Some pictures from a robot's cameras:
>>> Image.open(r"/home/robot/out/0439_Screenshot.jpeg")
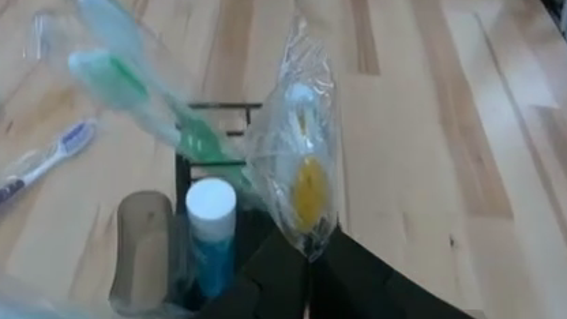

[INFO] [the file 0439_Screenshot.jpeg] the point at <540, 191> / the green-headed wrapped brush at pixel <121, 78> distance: 34.4 centimetres
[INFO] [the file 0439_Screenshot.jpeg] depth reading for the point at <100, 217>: 29.6 centimetres
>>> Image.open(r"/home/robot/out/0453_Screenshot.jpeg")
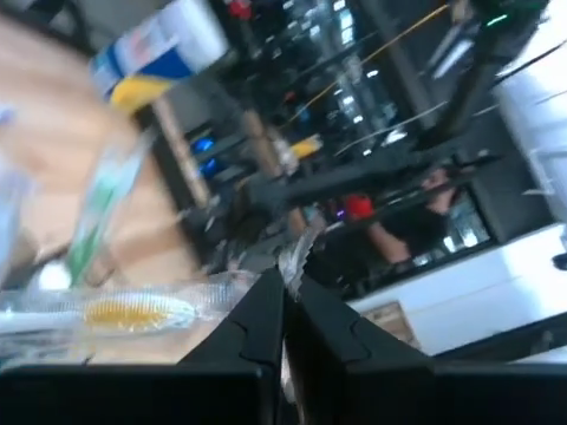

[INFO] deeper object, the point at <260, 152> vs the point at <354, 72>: the point at <354, 72>
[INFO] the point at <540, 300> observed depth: 444.1 centimetres
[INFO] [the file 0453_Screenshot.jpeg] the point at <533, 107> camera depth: 418.5 centimetres
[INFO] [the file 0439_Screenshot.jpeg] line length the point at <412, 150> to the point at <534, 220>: 10.6 centimetres
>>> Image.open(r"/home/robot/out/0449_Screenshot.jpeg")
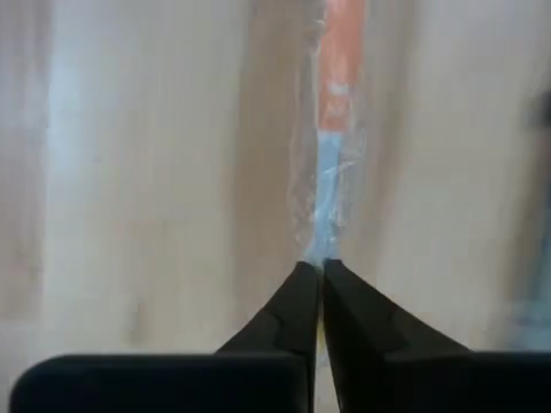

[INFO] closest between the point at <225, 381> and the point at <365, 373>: the point at <225, 381>
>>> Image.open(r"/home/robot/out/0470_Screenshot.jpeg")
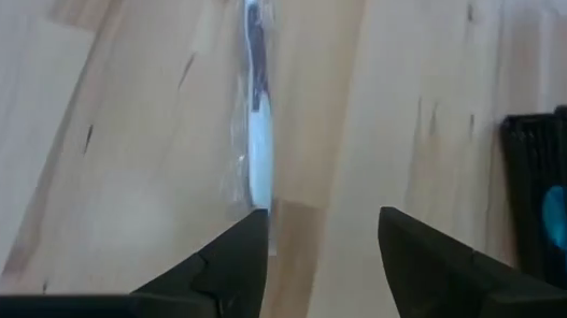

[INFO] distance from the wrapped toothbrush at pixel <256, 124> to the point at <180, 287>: 11.8 centimetres
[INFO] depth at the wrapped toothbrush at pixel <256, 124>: 17.2 centimetres
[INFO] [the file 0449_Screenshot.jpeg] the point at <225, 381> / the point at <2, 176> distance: 18.7 centimetres
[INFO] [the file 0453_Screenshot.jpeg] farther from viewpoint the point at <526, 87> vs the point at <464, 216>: the point at <464, 216>
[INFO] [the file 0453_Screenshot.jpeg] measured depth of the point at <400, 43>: 453.9 centimetres
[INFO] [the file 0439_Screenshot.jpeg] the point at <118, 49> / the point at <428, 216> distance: 25.8 centimetres
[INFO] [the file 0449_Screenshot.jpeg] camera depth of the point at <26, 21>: 16.8 centimetres
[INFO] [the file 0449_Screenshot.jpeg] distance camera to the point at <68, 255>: 18.7 centimetres
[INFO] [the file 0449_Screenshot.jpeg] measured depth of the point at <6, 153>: 17.3 centimetres
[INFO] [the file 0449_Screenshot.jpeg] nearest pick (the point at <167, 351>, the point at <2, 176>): the point at <2, 176>
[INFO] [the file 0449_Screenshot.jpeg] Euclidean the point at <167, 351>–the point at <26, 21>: 17.6 centimetres
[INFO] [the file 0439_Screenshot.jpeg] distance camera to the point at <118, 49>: 15.9 centimetres
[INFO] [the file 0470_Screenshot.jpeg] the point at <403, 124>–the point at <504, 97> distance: 7.8 centimetres
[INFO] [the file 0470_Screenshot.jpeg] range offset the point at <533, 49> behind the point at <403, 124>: 3.3 centimetres
